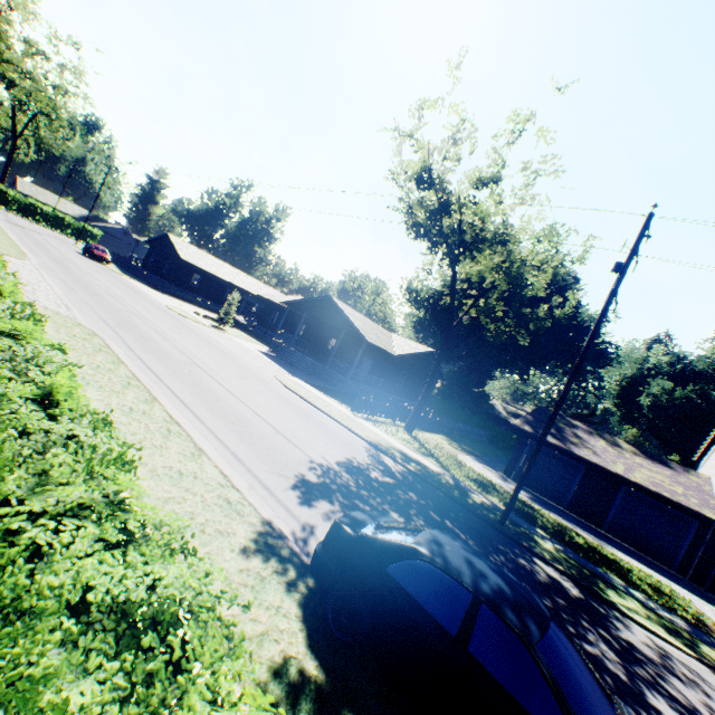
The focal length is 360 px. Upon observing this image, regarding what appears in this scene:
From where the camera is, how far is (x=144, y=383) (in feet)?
33.0

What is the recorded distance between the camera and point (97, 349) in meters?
11.1

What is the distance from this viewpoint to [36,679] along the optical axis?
149cm

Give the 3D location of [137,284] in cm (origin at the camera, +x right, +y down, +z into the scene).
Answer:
(-2218, -739, 3612)

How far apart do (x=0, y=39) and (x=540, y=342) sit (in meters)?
67.9

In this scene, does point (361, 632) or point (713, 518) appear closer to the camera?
point (361, 632)

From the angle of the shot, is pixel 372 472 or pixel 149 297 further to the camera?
pixel 149 297

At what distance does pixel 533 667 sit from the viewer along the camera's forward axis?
3592 mm

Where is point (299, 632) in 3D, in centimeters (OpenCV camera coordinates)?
(-70, 336, 436)

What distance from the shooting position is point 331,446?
12781 millimetres

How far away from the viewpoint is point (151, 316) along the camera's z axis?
2167cm

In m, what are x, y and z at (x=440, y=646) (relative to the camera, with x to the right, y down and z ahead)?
(0.91, 3.15, 3.89)

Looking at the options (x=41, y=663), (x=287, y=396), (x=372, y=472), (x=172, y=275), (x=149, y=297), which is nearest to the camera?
(x=41, y=663)

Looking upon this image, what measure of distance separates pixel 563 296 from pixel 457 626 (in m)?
53.4

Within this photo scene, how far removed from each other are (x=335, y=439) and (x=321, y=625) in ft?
30.5

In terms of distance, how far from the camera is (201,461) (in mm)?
7285

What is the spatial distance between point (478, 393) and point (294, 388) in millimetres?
40413

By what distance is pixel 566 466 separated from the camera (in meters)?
22.9

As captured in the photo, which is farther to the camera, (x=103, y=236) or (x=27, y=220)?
(x=103, y=236)

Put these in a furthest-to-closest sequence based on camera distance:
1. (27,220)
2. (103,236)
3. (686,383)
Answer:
(103,236) > (27,220) > (686,383)

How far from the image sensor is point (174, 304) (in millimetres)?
33719

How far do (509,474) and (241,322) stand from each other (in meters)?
29.9

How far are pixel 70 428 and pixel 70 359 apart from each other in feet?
6.18
